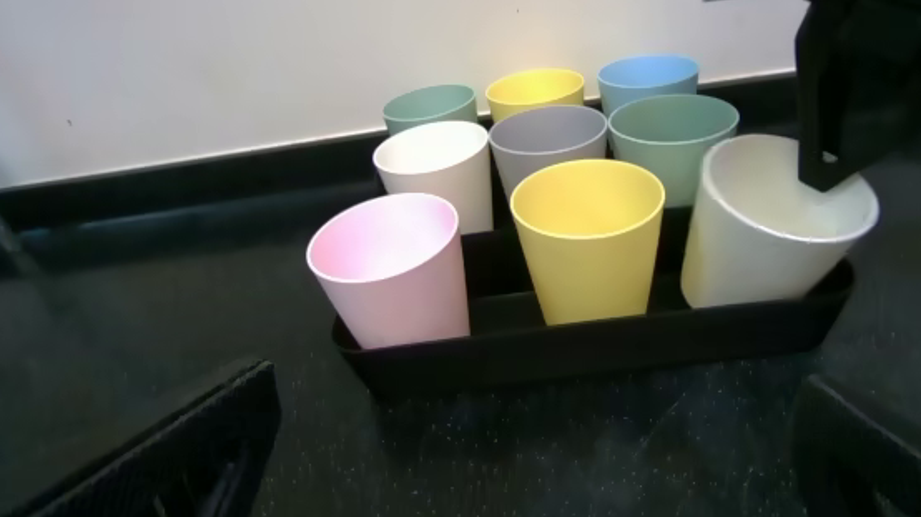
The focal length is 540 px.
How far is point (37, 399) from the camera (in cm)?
36.0
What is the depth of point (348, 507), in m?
0.26
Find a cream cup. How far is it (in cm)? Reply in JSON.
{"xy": [767, 241], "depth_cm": 25.1}
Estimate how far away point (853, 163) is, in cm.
22.3
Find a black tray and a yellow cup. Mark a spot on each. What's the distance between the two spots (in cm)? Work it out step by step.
Black tray: pixel (586, 356), depth ~ 28.8 cm
Yellow cup: pixel (587, 241), depth ~ 25.8 cm
Difference across the image ~ 6.2 cm
Depth difference = 28.8 - 25.8 = 3.0 cm
Total distance = sqrt(difference across the image**2 + depth difference**2) = sqrt(6.2**2 + 3.0**2) = 6.9 cm
